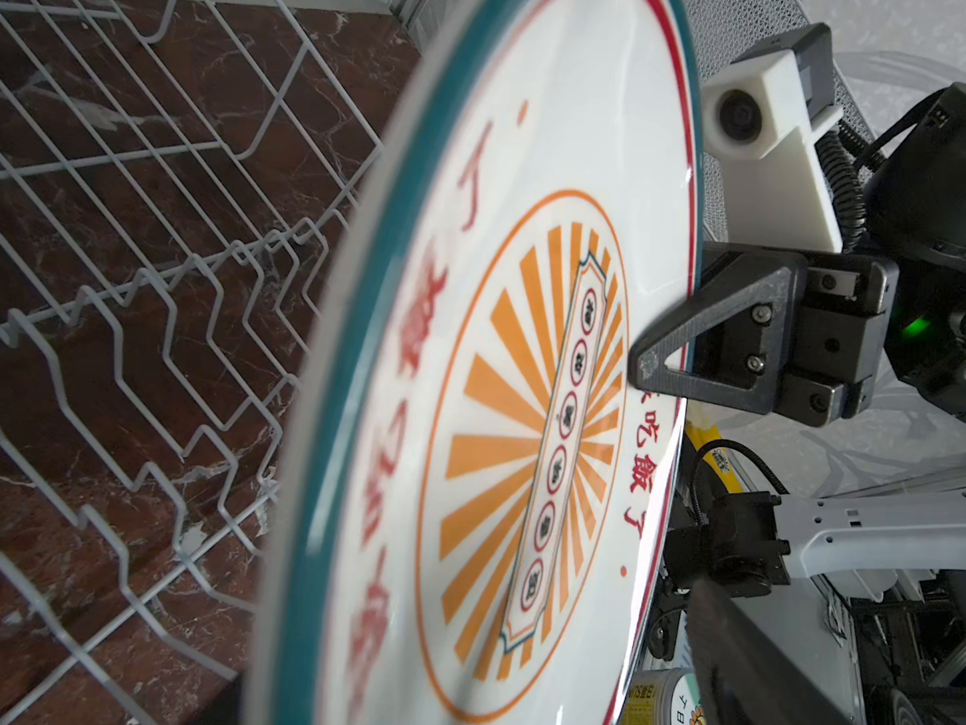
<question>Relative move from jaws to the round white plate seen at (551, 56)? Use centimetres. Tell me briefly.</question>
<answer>The round white plate seen at (551, 56) is 0.5 cm right, 9.4 cm up and 1.6 cm forward.</answer>
